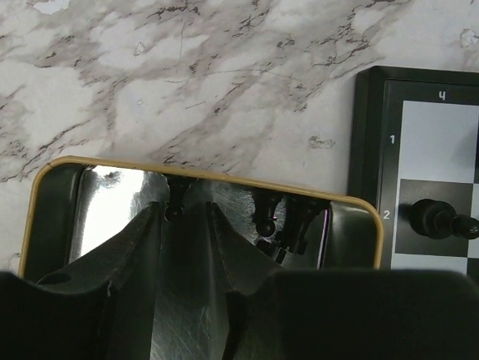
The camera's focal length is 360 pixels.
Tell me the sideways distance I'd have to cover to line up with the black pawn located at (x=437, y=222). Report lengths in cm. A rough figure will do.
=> 10 centimetres right
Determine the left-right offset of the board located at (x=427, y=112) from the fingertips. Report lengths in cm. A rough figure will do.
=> 10 centimetres right
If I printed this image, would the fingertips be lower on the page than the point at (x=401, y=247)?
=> No
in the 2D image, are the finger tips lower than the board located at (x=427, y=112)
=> Yes
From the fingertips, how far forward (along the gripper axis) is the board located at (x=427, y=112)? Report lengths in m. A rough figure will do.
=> Around 0.03 metres
